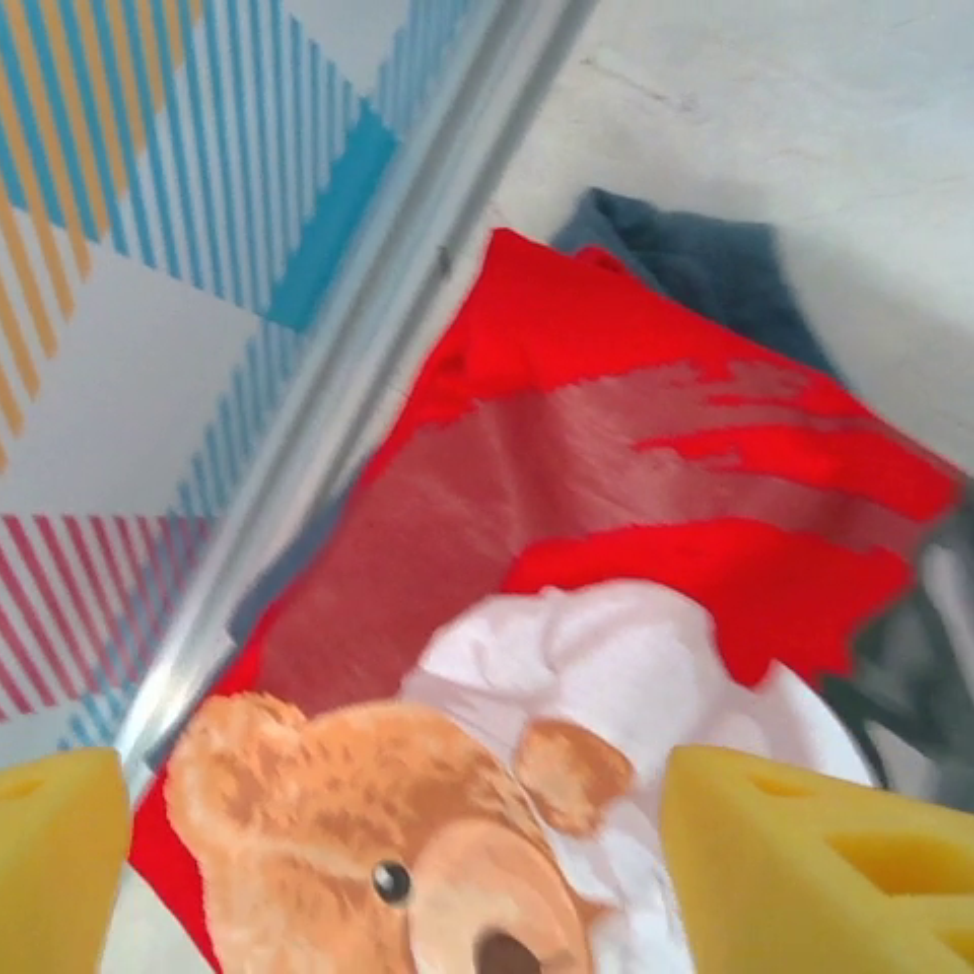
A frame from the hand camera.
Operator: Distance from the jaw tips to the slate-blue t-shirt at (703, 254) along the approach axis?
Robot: roughly 15.3 centimetres
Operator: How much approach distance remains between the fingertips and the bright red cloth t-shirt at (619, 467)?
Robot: roughly 9.5 centimetres
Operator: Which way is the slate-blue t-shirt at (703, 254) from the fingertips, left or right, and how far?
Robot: 8.6 centimetres right
